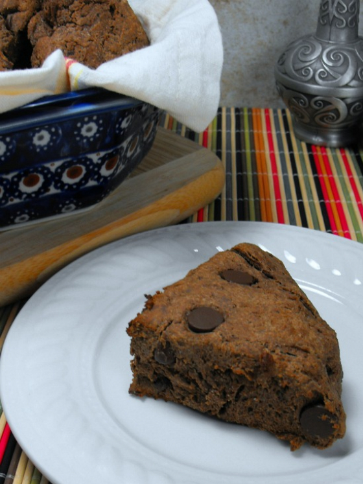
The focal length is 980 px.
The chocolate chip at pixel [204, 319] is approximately 13 mm in width.
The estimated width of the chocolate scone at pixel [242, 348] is 83 mm.
